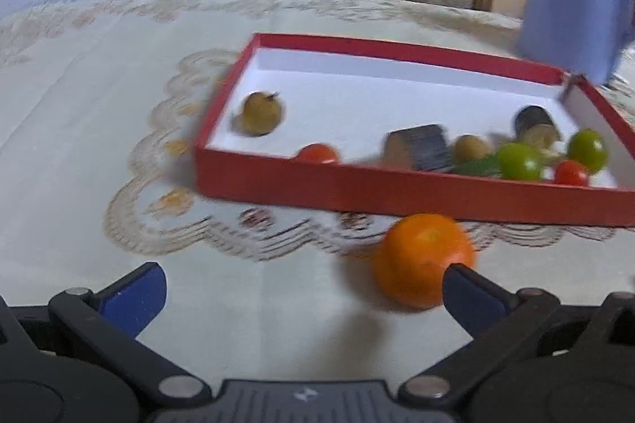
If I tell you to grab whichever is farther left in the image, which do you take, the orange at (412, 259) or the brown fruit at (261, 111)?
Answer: The brown fruit
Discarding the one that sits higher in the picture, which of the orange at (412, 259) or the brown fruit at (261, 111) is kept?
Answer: The orange
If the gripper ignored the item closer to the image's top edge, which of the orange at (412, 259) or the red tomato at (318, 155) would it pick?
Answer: The orange
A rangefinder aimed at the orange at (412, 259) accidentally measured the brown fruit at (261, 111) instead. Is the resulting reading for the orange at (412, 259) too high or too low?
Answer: Too high
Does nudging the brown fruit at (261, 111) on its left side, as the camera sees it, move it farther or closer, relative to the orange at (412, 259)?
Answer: Closer
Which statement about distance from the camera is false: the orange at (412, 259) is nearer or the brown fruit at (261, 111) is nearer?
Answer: The brown fruit is nearer
